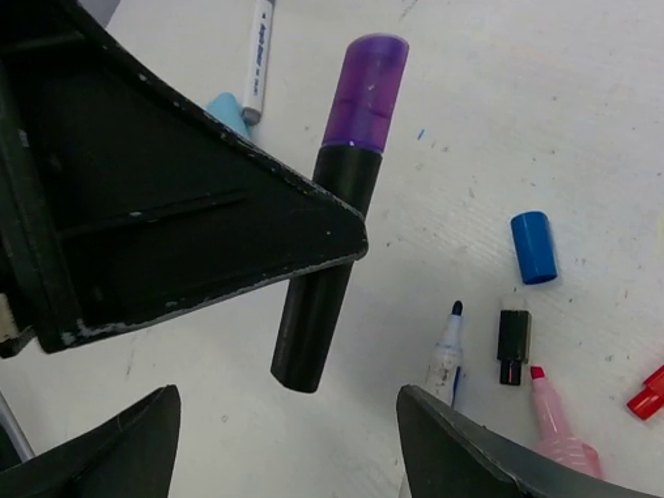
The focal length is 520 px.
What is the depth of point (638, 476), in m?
0.20
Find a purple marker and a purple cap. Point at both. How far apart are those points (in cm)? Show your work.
Purple marker: pixel (348, 165), depth ≈ 14.3 cm
Purple cap: pixel (374, 63), depth ≈ 14.1 cm
Offset in the image plane ≈ 2.9 cm
Depth offset = 14.3 - 14.1 = 0.2 cm
Total distance = √(offset in the image plane² + depth offset²) = √(2.9² + 0.2²) = 2.9 cm
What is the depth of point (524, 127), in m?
0.25
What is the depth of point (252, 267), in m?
0.13
